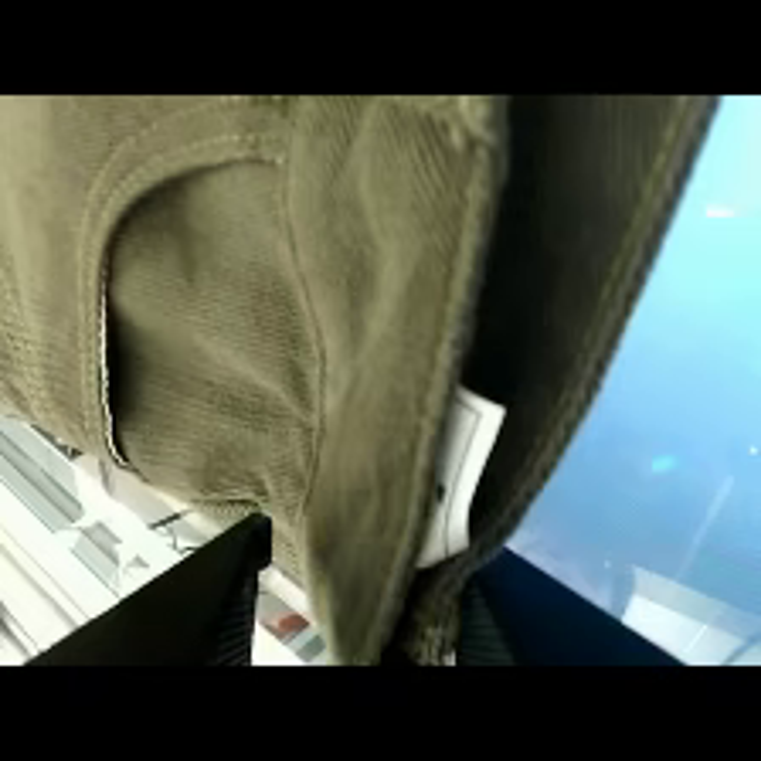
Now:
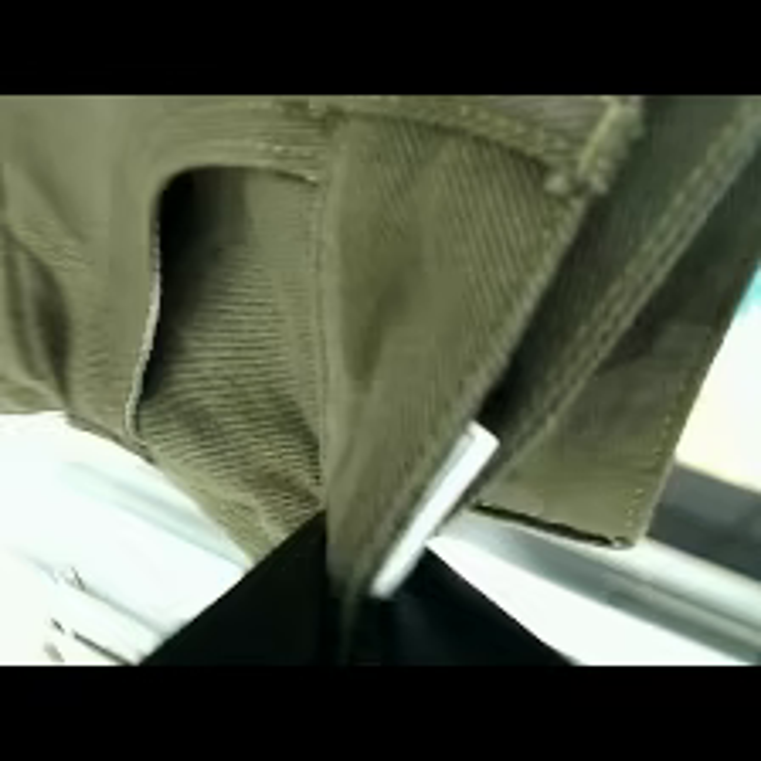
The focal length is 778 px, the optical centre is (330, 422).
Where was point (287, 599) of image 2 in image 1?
on the gripper
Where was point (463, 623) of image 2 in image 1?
on the gripper
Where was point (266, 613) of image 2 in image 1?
on the gripper
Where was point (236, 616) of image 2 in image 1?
on the gripper
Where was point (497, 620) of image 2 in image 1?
on the gripper
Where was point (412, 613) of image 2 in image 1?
on the gripper
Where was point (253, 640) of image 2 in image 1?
on the gripper
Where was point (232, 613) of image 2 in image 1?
on the gripper
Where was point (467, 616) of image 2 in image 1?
on the gripper
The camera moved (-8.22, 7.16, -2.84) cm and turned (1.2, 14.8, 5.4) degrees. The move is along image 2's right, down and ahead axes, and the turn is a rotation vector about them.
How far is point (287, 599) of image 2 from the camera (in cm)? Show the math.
In image 1: it moves with the camera, so can't triangulate
Depth ≈ 12.2 cm
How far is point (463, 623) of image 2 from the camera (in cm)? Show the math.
In image 1: it moves with the camera, so can't triangulate
Depth ≈ 11.4 cm
